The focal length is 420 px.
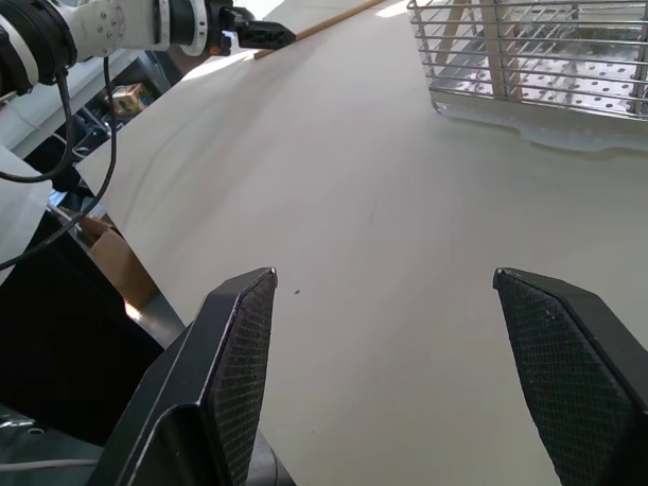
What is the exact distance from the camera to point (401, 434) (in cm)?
18.5

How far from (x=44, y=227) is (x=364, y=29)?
518 mm

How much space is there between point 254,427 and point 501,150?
262 mm

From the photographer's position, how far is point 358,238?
11.24 inches

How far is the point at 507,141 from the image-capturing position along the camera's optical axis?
28.3 centimetres

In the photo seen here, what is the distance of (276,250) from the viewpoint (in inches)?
12.34

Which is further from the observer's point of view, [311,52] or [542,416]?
[311,52]

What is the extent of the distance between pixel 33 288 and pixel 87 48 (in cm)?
32.5

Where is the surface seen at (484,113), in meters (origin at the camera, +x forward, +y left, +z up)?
(0.303, -0.116, 0.094)

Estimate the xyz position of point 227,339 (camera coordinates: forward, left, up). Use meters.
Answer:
(0.067, 0.016, -0.016)

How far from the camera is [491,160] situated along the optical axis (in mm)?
279

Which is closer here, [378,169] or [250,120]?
[378,169]

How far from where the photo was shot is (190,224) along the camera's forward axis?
39.0cm

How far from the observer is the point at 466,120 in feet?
1.031

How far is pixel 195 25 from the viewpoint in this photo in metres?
0.473

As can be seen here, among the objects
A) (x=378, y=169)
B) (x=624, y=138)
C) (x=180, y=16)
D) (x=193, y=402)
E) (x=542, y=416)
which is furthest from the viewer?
(x=180, y=16)

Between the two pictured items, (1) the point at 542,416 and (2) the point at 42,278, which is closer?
(1) the point at 542,416

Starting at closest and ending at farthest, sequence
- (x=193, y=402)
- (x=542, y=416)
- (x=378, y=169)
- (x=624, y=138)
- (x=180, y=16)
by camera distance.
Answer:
(x=193, y=402) < (x=542, y=416) < (x=624, y=138) < (x=378, y=169) < (x=180, y=16)

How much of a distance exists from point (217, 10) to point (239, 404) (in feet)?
1.738

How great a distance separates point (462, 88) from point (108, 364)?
67.4 centimetres

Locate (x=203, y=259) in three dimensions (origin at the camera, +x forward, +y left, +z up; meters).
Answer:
(0.348, 0.101, -0.014)

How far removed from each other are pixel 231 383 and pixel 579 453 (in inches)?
2.27

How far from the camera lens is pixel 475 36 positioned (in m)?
0.265
